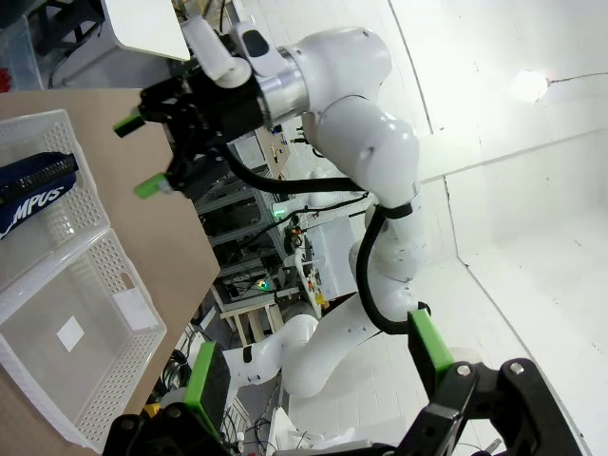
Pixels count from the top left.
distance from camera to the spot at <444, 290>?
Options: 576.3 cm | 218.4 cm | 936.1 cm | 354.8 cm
354.8 cm
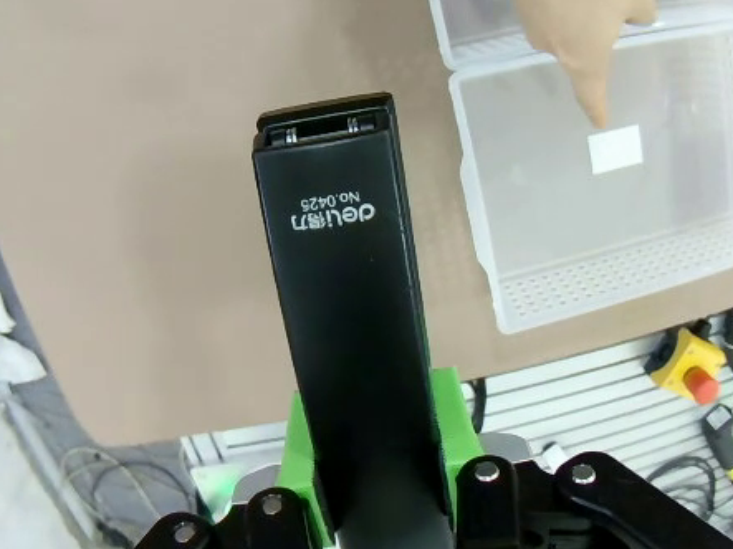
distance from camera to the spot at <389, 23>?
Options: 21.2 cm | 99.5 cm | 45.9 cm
45.9 cm
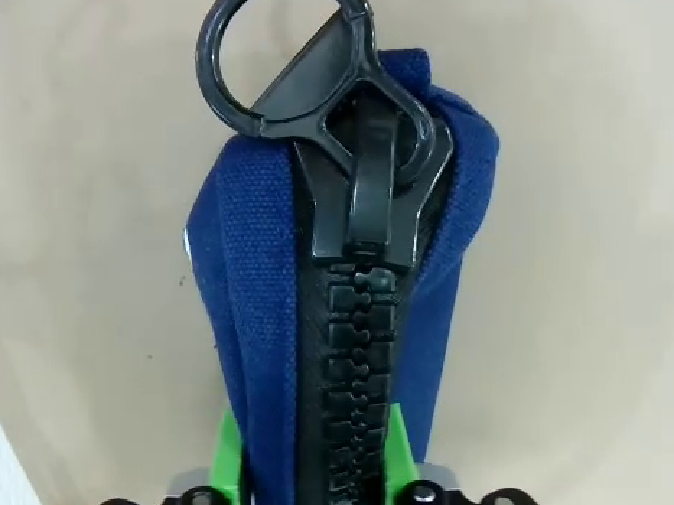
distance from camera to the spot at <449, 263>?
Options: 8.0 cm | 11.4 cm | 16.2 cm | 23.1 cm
11.4 cm
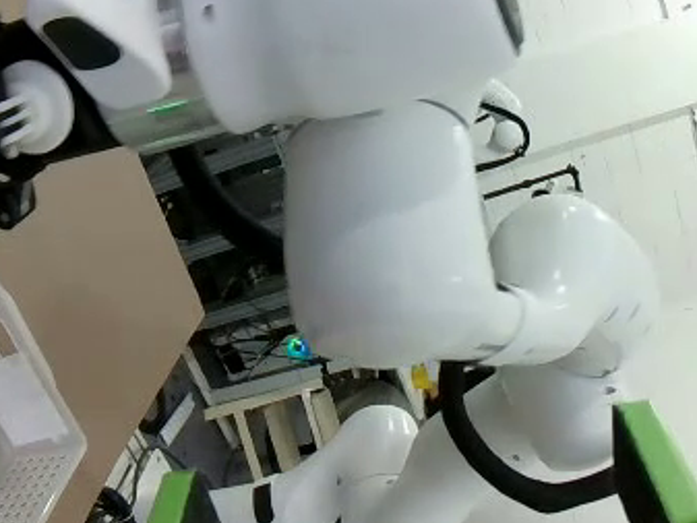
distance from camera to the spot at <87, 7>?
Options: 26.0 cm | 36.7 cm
26.0 cm
